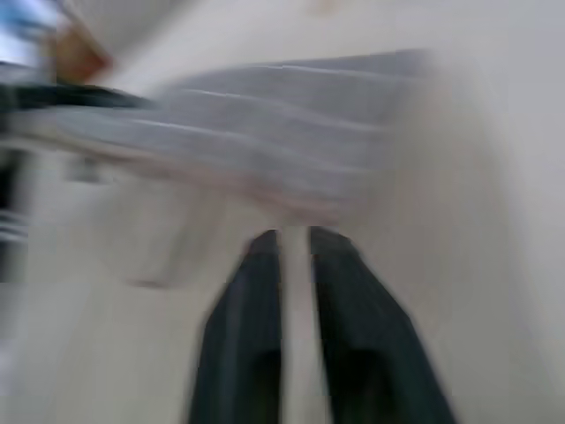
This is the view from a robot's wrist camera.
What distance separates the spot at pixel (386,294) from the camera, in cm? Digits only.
7
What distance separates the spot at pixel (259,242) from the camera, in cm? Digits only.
8
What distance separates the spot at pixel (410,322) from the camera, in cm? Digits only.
7
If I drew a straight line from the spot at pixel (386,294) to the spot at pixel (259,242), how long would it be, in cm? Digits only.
3
